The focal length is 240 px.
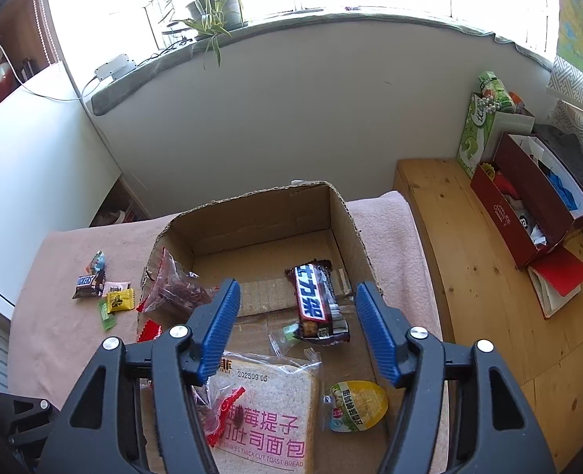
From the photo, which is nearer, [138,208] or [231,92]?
[231,92]

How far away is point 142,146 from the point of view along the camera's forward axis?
629mm

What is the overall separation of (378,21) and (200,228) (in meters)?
0.557

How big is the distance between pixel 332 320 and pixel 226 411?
101 mm

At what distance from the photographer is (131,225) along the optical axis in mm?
323

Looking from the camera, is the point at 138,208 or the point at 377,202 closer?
the point at 377,202

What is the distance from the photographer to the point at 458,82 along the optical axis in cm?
42.9

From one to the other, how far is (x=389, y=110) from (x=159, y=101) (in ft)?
2.052

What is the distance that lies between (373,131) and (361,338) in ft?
1.917

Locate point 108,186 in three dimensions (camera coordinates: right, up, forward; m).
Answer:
(-0.654, 0.167, 0.673)

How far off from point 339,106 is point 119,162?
757 mm

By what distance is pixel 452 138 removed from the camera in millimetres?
576

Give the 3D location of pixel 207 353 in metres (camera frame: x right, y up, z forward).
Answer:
(-0.028, -0.039, 0.071)

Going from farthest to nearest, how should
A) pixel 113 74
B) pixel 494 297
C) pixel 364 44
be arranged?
1. pixel 113 74
2. pixel 364 44
3. pixel 494 297

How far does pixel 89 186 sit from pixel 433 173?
1088mm

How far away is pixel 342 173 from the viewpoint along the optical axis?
2.357ft

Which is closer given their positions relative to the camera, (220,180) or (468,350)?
(468,350)

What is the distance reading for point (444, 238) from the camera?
48.5 centimetres

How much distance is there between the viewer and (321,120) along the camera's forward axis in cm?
57.9

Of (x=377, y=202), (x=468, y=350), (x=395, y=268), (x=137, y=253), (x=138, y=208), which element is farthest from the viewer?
(x=138, y=208)

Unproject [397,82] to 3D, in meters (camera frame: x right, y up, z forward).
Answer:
(0.264, 0.381, 0.471)

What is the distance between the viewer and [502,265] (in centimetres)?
40.4

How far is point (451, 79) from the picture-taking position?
1.406 feet
